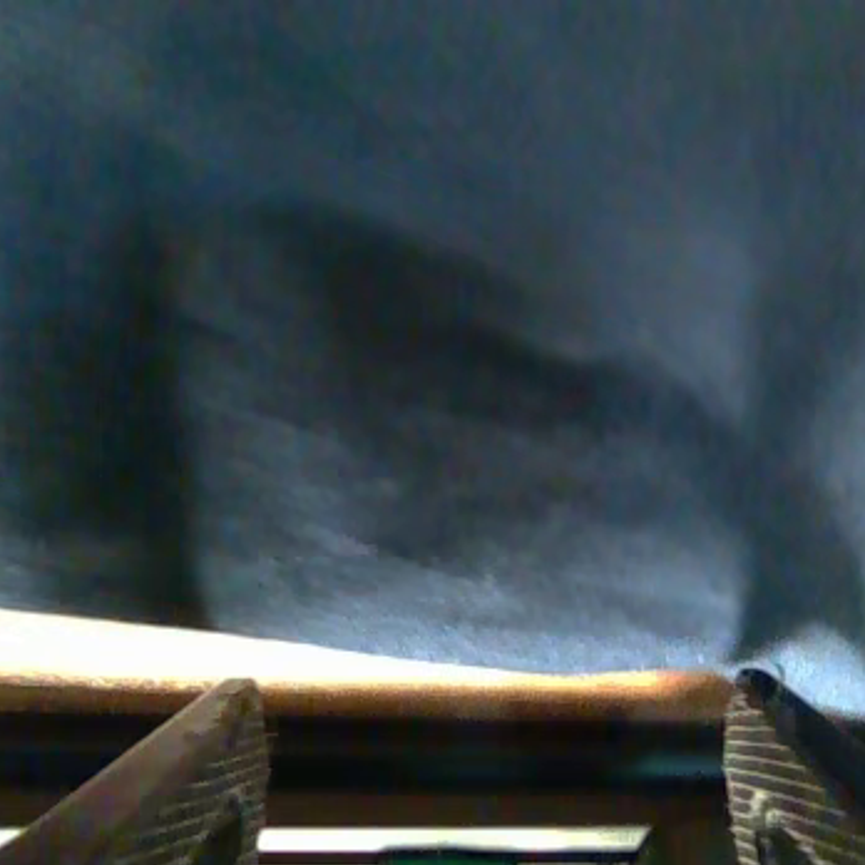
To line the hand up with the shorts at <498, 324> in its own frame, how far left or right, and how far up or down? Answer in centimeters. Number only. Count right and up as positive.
0.1, 4.8
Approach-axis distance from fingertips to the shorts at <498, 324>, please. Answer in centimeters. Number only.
0.7
